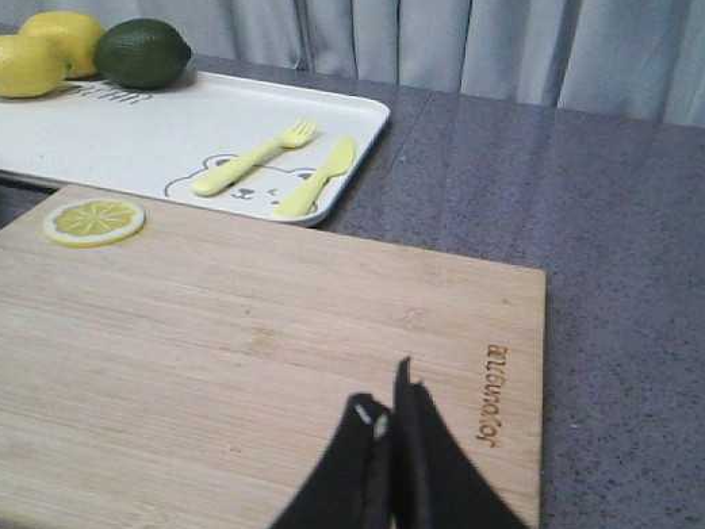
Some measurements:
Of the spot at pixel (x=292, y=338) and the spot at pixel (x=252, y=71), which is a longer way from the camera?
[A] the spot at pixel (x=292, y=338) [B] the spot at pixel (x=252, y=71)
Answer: B
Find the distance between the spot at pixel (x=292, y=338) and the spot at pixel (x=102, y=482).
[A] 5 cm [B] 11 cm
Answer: B
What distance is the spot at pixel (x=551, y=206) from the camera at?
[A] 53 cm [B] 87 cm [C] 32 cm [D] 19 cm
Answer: A
